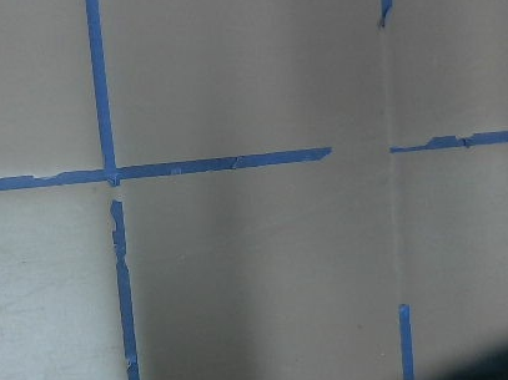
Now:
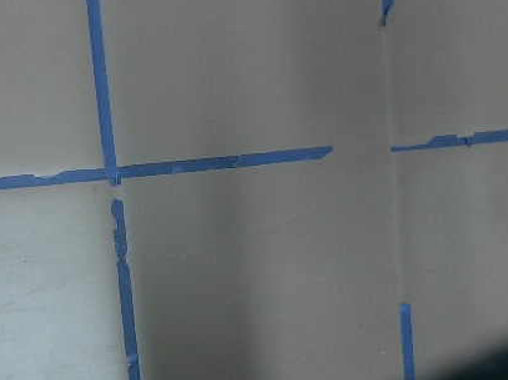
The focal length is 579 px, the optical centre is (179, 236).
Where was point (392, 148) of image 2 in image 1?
[391, 149]
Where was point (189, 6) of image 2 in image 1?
[188, 7]
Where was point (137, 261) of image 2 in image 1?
[137, 262]
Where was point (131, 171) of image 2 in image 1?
[130, 172]
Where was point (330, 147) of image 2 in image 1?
[329, 148]
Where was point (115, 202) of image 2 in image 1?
[114, 203]
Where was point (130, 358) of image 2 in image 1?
[129, 359]
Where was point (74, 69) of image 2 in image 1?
[73, 70]
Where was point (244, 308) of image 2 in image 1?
[243, 309]
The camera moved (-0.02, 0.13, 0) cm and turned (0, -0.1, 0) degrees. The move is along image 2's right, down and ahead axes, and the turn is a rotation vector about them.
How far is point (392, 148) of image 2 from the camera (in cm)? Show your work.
Same point in image 1: (391, 149)
Lens distortion: small
With the camera's turn undone = (391, 149) rotated by (0, 0.1, 0) degrees = (392, 149)
Shift in y = 149 - 148 = 1 px, too small to triangulate
Depth by eye: about 49.8 cm
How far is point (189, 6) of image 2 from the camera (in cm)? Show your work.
Same point in image 1: (188, 7)
Lens distortion: small
With the camera's turn undone = (188, 7) rotated by (0, 0.1, 0) degrees = (189, 7)
Shift in y = 7 - 6 = 1 px, too small to triangulate
Depth by eye: about 47.3 cm
